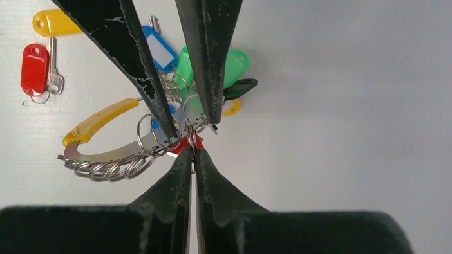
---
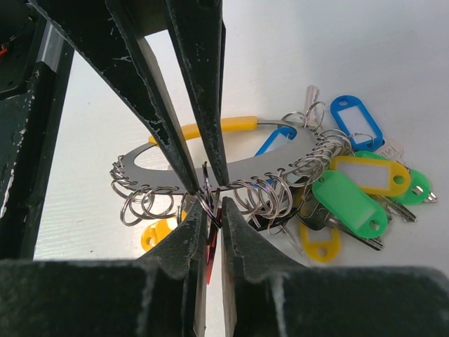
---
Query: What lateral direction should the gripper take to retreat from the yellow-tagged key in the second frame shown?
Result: left
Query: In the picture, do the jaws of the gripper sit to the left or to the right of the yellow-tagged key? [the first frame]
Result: right
